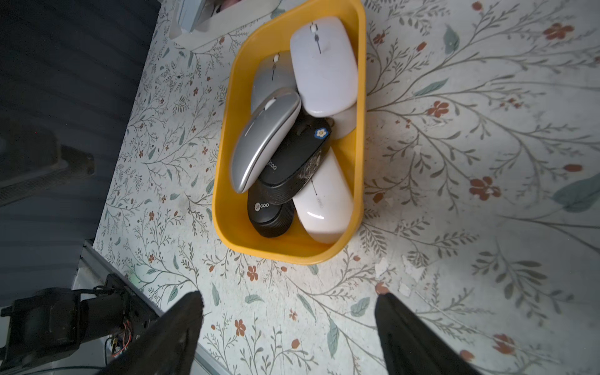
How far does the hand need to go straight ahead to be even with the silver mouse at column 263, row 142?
Estimated 12.1 centimeters.

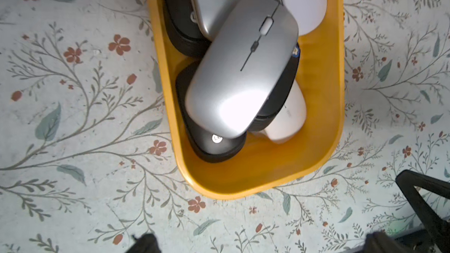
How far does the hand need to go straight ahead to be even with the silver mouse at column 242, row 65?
Estimated 10.9 centimeters.

